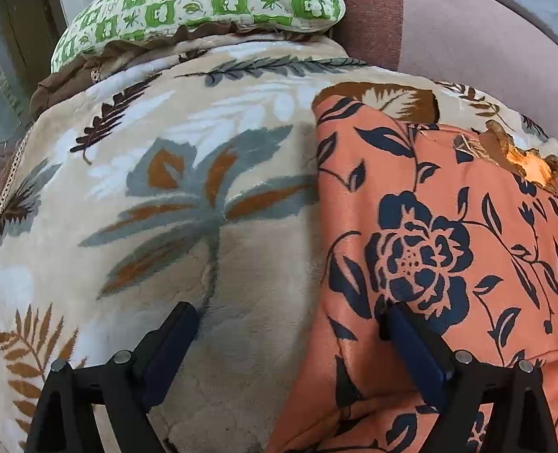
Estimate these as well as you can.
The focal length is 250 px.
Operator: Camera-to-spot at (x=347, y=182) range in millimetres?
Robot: 129 millimetres
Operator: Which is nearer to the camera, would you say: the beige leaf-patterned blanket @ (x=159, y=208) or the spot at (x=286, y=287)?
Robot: the spot at (x=286, y=287)
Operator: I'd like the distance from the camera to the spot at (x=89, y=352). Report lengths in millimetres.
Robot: 101 millimetres
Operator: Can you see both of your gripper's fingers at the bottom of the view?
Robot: Yes, two of my gripper's fingers reach into the bottom of the view.
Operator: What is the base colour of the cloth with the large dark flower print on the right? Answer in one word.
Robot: Orange
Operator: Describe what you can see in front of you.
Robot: I see a beige, leaf-patterned fabric surface with an orange cloth printed with dark flowers and leaves draped over its right side. Behind them are a green and white patterned fabric and a mauve fabric surface. My gripper's two black fingers are at the bottom of the view.
